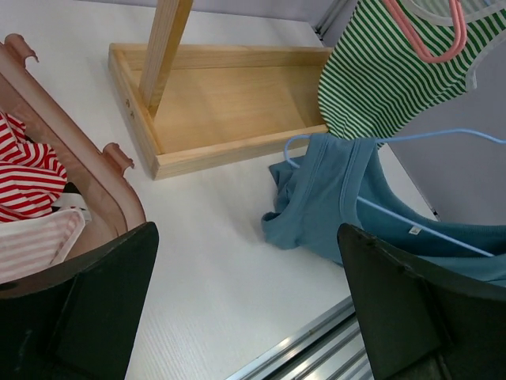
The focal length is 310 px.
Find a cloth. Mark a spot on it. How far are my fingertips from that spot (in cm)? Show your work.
Where the fingertips would meet: at (250, 233), depth ≈ 14.9 cm
Cloth: at (376, 85), depth ≈ 61.2 cm
Ahead = object depth − fingertip depth = 61.2 − 14.9 = 46.3 cm
Right of the fingertips ≈ 24.7 cm
Down from the fingertips ≈ -23.4 cm
Total distance = √(ahead² + right² + down²) = √(46.3² + 24.7² + (-23.4)²) = 57.5 cm
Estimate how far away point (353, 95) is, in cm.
64.3
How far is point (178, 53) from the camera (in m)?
0.573
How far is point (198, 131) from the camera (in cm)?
55.7
